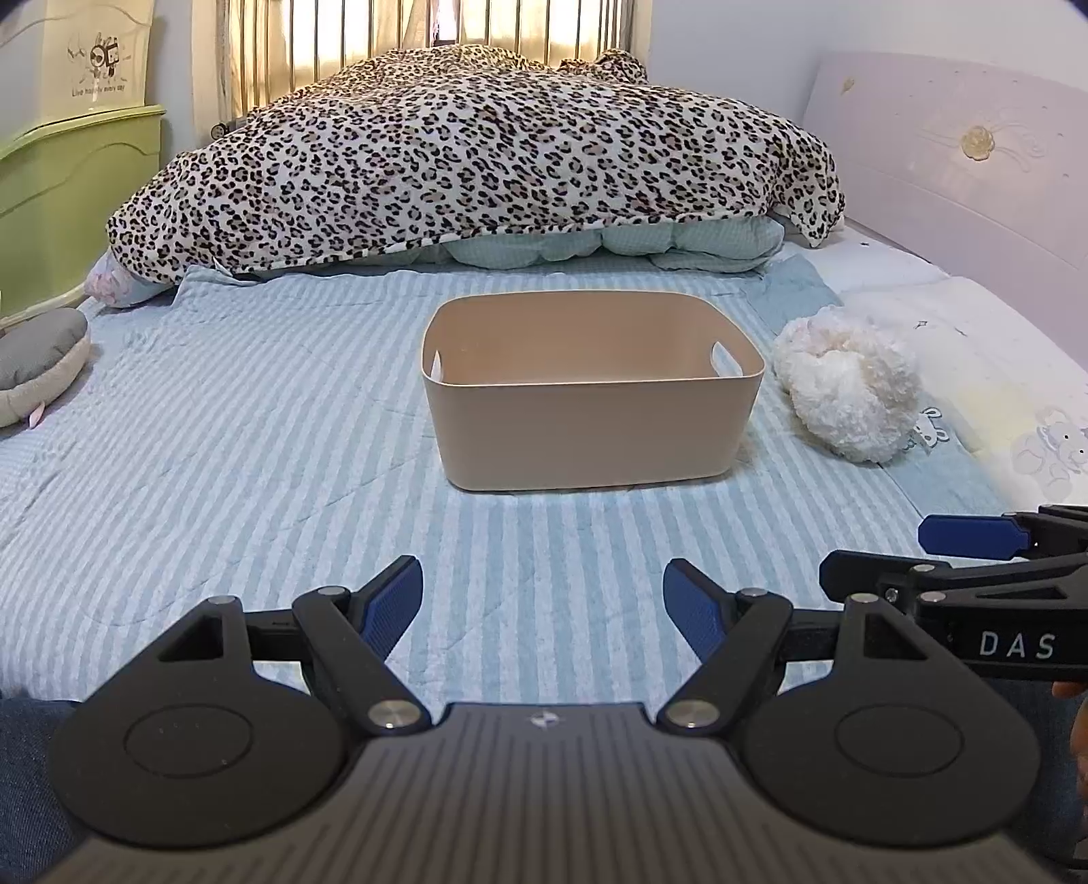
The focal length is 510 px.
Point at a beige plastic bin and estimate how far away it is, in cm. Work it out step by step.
Pixel: (591, 436)
Opposite edges: (426, 395), (760, 383)
Size in pixels = sqrt((760 - 426)^2 + (395 - 383)^2) = 334 px
True size ≈ 26.7 cm
Depth = focal length * true size / size in pixels = 510 * 26.7 / 334 = 40.8 cm
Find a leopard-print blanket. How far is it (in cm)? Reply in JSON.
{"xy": [475, 157], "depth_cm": 76.6}
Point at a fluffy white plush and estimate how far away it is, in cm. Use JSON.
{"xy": [847, 387], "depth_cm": 45.9}
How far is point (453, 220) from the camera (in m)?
0.825
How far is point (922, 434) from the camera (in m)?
0.507
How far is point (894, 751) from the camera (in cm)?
4.4
